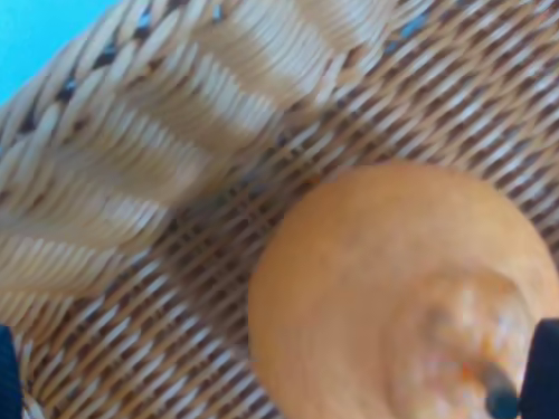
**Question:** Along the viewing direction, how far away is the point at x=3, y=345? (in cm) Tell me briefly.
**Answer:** The depth at the point at x=3, y=345 is 10.8 cm.

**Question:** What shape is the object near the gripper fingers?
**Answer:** It is rounded and bulbous, narrowing to a smaller knob-like end with a dark tip.

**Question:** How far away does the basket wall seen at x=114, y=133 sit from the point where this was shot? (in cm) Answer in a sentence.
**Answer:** The basket wall seen at x=114, y=133 lies at roughly 15.2 cm from the camera.

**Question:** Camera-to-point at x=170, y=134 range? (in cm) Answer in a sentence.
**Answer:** The range from the camera to the point at x=170, y=134 is 16.9 cm.

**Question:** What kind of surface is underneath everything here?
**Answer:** It is a woven, wicker-like surface in tan and brown.

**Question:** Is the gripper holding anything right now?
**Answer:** Nothing that can be seen

